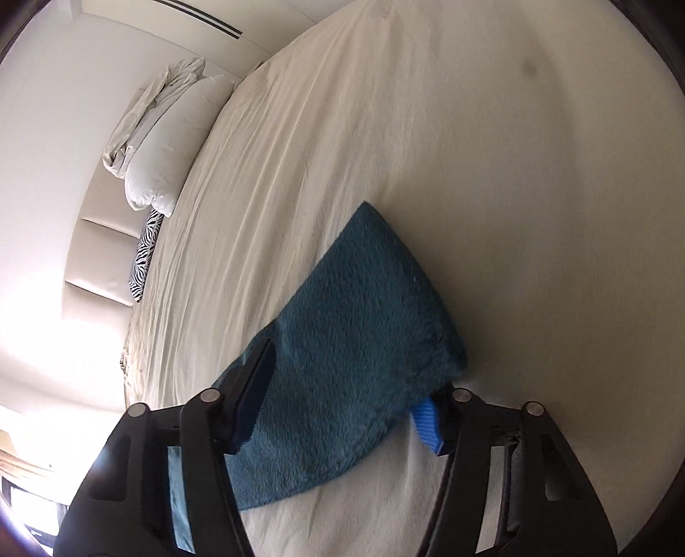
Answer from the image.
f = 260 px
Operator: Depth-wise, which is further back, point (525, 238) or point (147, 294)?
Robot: Point (147, 294)
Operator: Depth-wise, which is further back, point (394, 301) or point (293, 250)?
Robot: Point (293, 250)
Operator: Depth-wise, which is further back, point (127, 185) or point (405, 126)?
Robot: Point (127, 185)
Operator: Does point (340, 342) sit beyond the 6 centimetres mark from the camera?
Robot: Yes
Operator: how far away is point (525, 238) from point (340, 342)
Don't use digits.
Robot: Ten centimetres
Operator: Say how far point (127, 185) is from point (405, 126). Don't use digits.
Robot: One hundred seven centimetres
